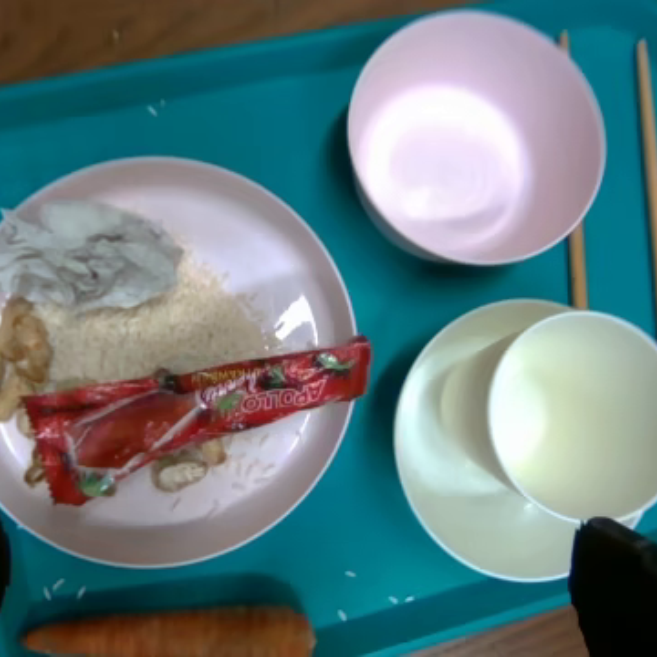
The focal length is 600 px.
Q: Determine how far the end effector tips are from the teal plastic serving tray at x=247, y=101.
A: Looks like 26.3 cm.
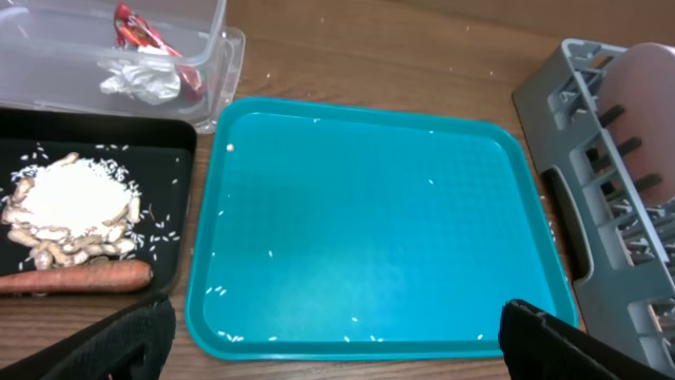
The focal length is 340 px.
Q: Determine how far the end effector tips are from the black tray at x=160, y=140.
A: Looks like 36.1 cm.
